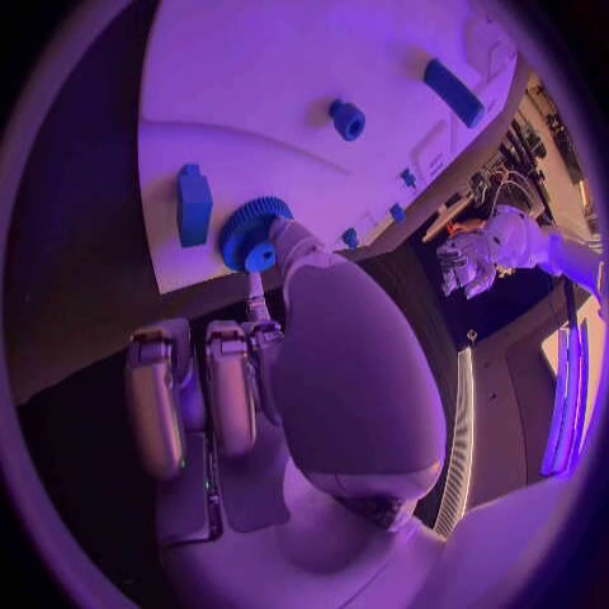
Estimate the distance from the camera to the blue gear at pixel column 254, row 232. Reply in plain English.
About 11.0 cm from the camera.

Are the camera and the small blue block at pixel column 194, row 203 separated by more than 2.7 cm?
Yep.

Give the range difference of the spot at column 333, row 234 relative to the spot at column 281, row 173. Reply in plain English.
It's 12.4 cm farther away.

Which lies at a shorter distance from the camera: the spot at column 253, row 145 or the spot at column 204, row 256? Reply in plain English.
The spot at column 253, row 145 is in front.

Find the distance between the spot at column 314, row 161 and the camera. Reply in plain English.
9.6 cm or so.

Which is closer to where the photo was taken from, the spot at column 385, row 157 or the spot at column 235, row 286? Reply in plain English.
Closer: the spot at column 385, row 157

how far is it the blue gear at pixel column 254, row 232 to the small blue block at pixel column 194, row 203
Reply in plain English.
roughly 5.8 cm

